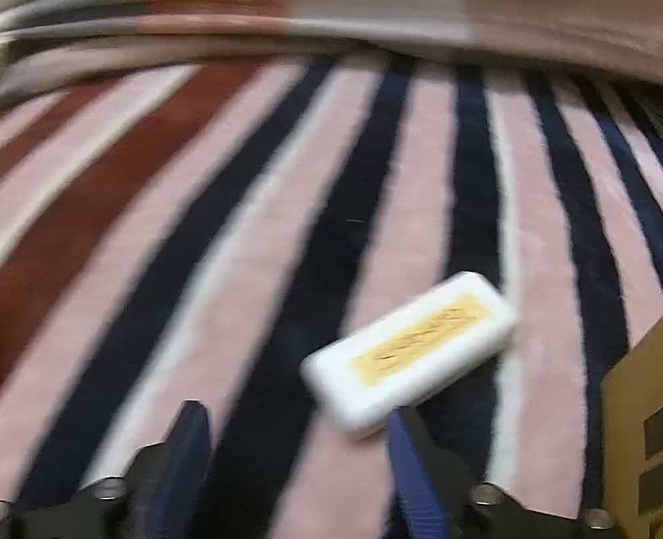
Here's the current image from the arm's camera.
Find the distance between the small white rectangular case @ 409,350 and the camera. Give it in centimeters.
14.8cm.
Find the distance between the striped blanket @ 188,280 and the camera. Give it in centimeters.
18.4cm.
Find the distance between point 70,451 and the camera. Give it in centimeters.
12.7cm.
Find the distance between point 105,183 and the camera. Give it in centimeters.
23.6cm.
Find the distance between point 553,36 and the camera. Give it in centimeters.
29.1cm.
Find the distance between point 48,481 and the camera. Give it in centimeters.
11.7cm.
